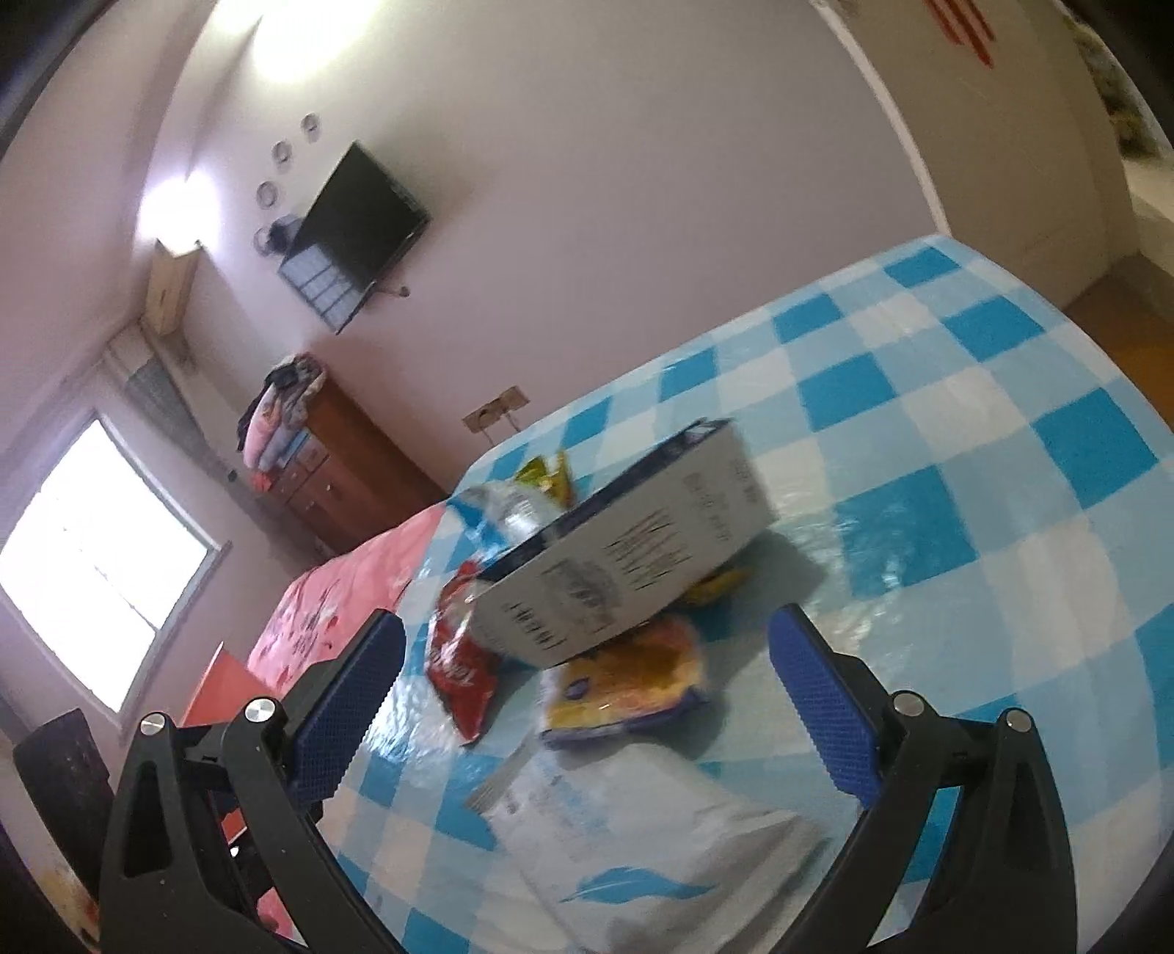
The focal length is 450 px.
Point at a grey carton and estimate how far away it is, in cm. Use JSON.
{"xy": [624, 580], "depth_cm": 18.4}
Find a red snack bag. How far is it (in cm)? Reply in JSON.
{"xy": [459, 676], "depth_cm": 24.4}
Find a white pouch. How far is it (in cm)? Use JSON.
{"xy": [646, 852], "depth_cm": 11.6}
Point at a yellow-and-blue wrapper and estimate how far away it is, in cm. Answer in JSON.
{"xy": [632, 683], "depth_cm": 17.6}
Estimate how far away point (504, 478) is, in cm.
47.2
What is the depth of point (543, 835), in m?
0.144
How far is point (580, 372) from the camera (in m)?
1.612
